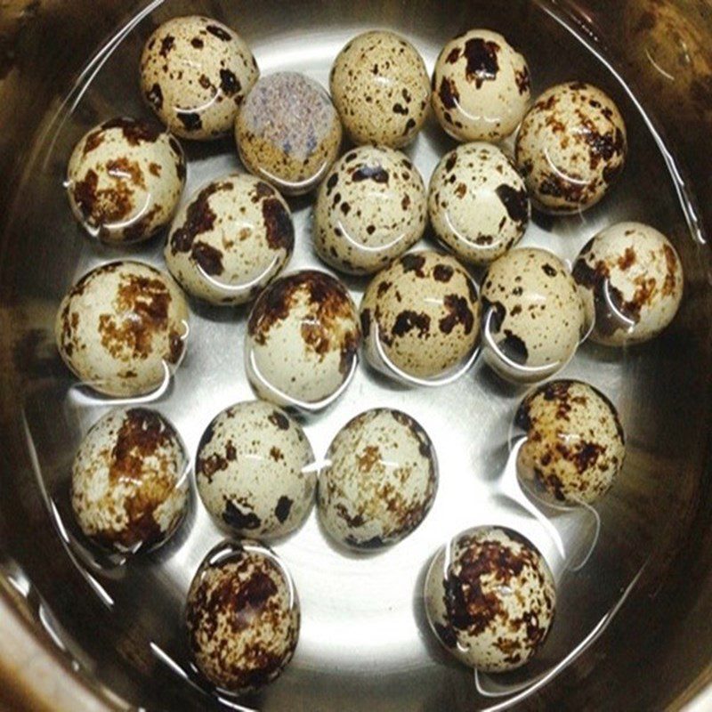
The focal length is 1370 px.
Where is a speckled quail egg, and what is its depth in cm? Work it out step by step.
Pixel: (242, 616)
Opposite edges: (240, 692), (242, 541)
Size in the image = √((242 − 240)² + (692 − 541)²) = 151 px
Physical size ≈ 3.1 cm
Depth = focal length × physical size / size in the image = 1370 × 3.1 / 151 = 28.1 cm
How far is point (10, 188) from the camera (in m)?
0.315
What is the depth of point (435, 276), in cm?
29.2
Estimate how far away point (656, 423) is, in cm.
32.0
